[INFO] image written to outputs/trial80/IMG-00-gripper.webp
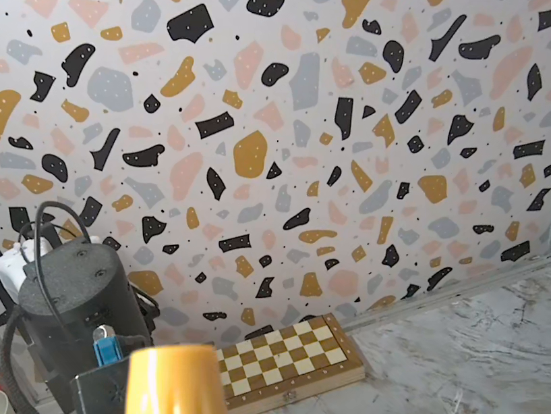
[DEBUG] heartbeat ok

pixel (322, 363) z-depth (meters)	0.689
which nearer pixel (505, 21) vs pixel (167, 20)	pixel (167, 20)
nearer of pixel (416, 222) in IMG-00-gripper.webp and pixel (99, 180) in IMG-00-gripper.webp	pixel (99, 180) in IMG-00-gripper.webp
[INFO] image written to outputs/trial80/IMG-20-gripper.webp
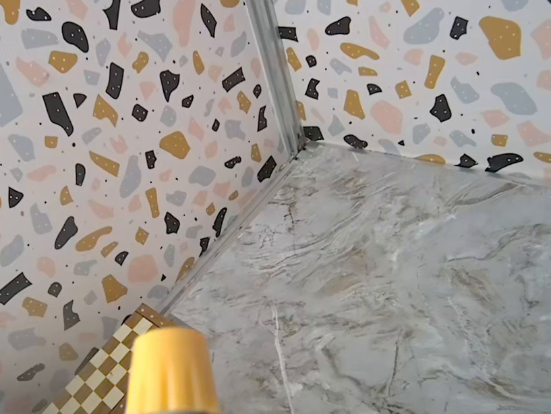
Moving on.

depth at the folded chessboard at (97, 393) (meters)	0.592
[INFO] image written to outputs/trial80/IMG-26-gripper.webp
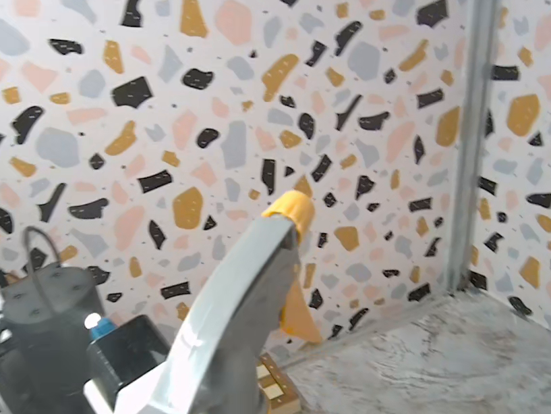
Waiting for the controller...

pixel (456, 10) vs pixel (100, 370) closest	pixel (100, 370)
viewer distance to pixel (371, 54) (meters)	0.806
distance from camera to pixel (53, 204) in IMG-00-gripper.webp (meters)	0.553
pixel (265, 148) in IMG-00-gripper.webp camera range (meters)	0.700
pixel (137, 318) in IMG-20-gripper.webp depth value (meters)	0.682
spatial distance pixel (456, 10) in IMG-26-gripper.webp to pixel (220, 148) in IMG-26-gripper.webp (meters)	0.439
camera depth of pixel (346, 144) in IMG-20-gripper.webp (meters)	0.923
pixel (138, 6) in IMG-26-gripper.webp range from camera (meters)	0.632
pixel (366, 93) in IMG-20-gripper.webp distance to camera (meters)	0.836
